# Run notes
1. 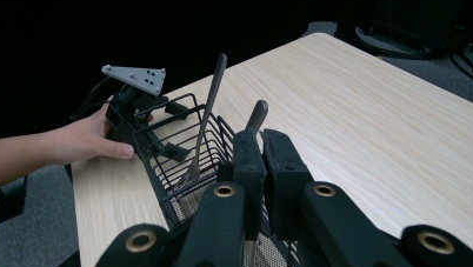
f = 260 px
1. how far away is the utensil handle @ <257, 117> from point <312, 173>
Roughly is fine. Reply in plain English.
Point <312, 173> and the utensil handle @ <257, 117> are 0.2 meters apart.
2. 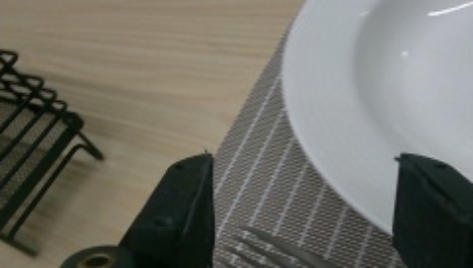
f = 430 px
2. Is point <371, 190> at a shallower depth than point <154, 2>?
yes
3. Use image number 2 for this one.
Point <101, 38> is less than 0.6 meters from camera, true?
yes
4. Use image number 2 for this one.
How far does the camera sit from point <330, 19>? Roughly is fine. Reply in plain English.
Along the camera's viewing axis, point <330, 19> is 0.2 meters out.
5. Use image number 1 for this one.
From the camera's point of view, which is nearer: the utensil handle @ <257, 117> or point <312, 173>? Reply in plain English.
Weighing the utensil handle @ <257, 117> against point <312, 173> for camera distance, the nearer is the utensil handle @ <257, 117>.
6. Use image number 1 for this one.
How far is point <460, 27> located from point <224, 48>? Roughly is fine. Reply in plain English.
distance from point <460, 27> to point <224, 48> is roughly 1.3 meters
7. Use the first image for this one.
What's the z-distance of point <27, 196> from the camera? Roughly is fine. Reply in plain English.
Point <27, 196> has a depth from the camera of 1.2 meters.
